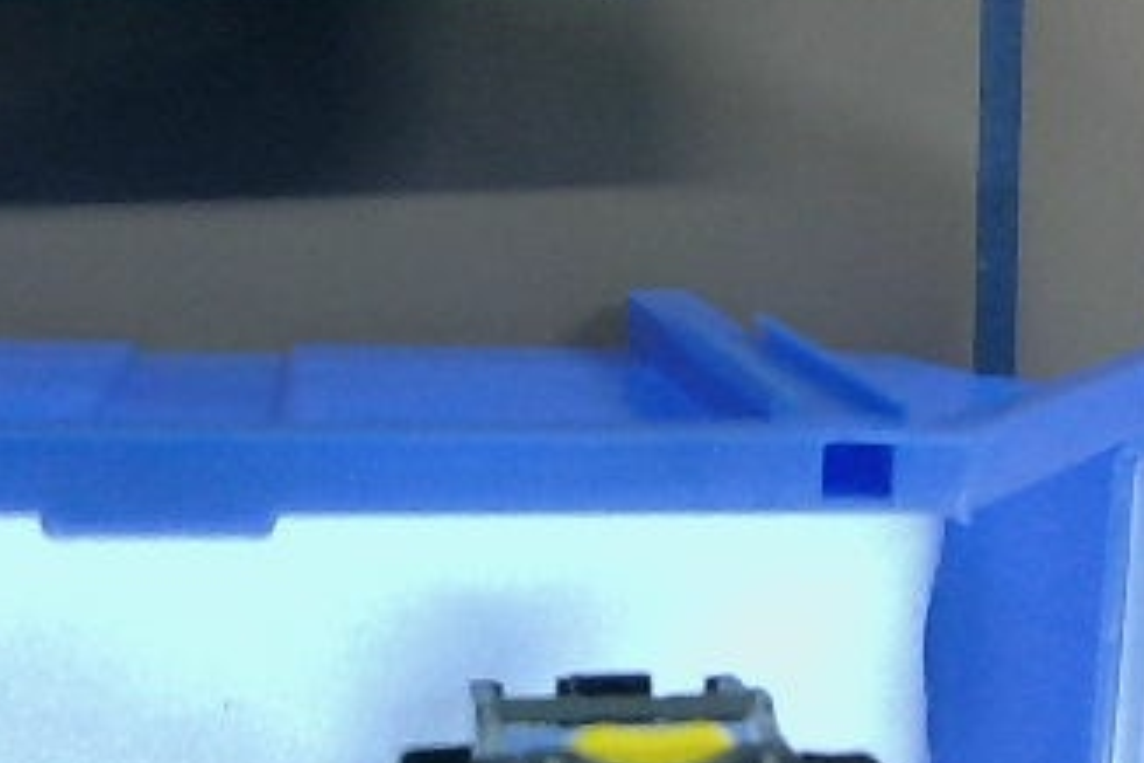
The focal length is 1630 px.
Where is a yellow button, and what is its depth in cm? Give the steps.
Position in the image: (631, 747)
Endpoints: (575, 752), (732, 747)
Size in pixels = √((732 − 575)² + (752 − 747)²) = 157 px
Real size ≈ 1.5 cm
Depth = focal length × real size ÷ size in pixels = 1630 × 1.5 ÷ 157 = 15.6 cm
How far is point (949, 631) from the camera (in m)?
0.35
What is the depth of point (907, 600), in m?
0.35
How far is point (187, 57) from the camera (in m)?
0.34
